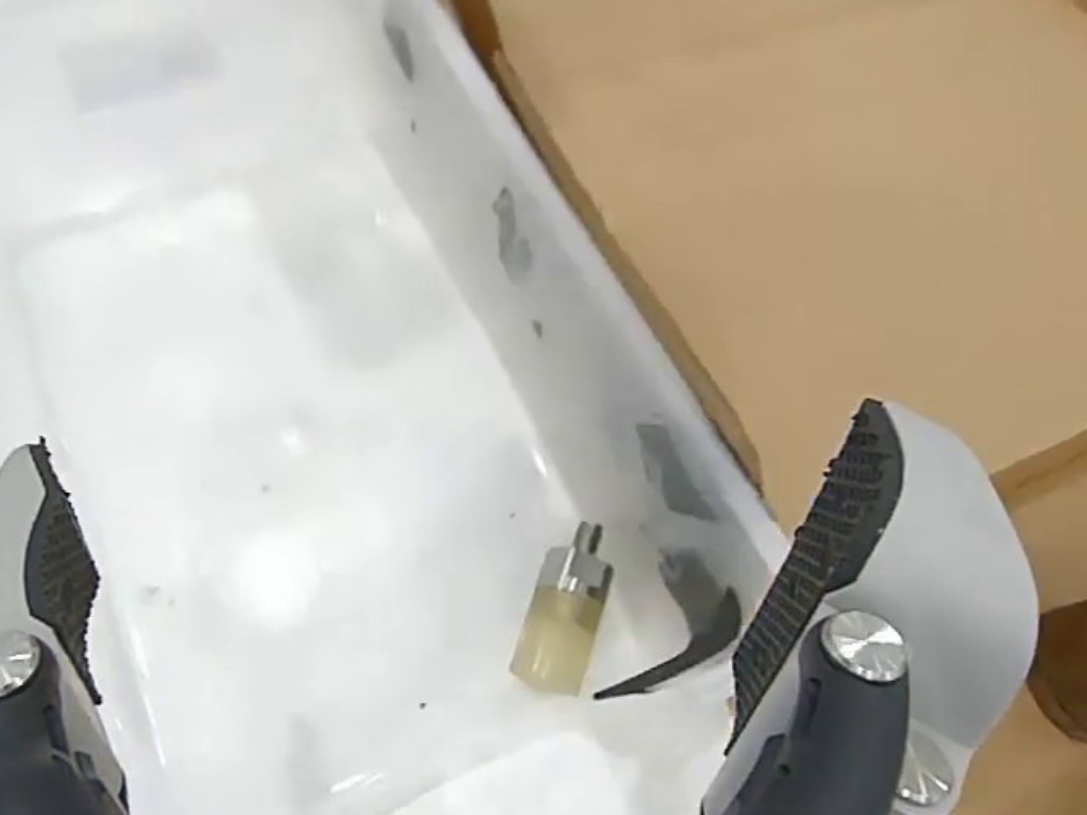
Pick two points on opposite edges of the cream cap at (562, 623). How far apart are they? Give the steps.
True size ≈ 5.9 cm
Endpoints: (541, 691), (593, 524)
Size in the image = √((593 − 541)² + (691 − 524)²) = 175 px
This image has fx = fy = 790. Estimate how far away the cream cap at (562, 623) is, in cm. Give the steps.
Distance = focal length × true size / size in the image = 790 × 5.9 / 175 = 26.6 cm
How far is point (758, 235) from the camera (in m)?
0.287
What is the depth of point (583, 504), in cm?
29.3
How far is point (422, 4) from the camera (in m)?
0.278
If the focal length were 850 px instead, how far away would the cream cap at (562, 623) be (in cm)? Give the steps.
Distance = focal length × true size / size in the image = 850 × 5.9 / 175 = 28.7 cm
